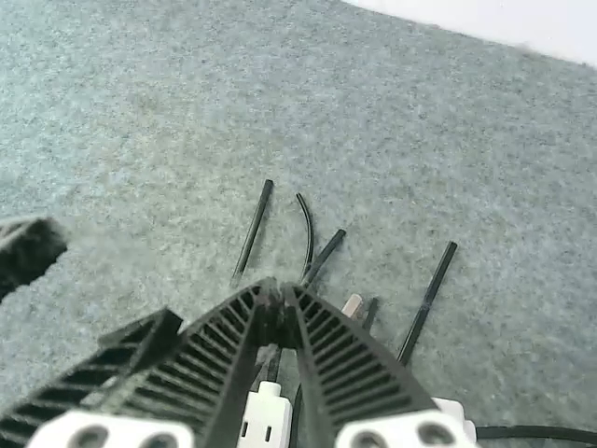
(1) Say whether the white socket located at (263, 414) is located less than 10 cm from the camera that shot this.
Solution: Nope.
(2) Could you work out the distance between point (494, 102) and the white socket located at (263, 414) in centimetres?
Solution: The segment joining point (494, 102) and the white socket located at (263, 414) has a length of 25.8 cm.
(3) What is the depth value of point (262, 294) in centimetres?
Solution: From where the picture was taken, point (262, 294) is about 11.8 cm away.
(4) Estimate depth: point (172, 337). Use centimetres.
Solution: Point (172, 337) appears at a camera distance of 9.4 cm.
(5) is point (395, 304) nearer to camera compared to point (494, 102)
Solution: Yep.
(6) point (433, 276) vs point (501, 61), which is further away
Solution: Depth comparison of point (433, 276) and point (501, 61): the farther is point (501, 61).
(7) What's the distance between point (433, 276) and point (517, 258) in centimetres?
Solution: From point (433, 276) to point (517, 258) it is 4.9 cm.
